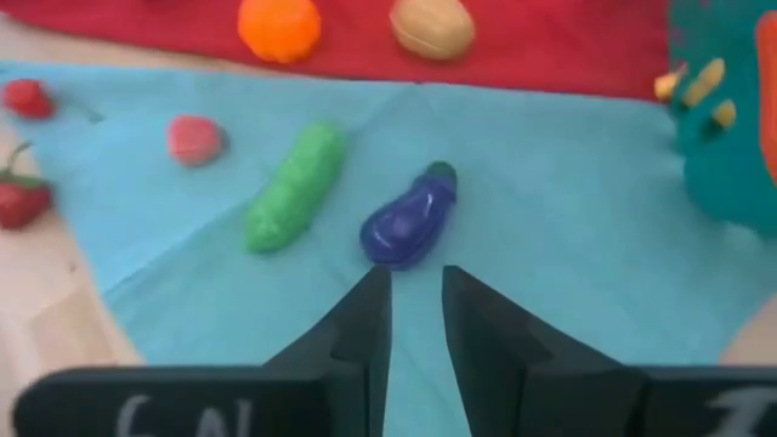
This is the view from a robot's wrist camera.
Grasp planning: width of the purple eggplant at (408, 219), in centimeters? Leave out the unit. 3.2
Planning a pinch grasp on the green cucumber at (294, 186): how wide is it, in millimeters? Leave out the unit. 32
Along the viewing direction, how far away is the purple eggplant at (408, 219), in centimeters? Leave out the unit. 21.0
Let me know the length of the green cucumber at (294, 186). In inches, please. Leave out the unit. 3.4
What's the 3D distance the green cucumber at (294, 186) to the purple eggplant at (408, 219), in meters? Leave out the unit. 0.067
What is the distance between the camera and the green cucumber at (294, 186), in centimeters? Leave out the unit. 22.1
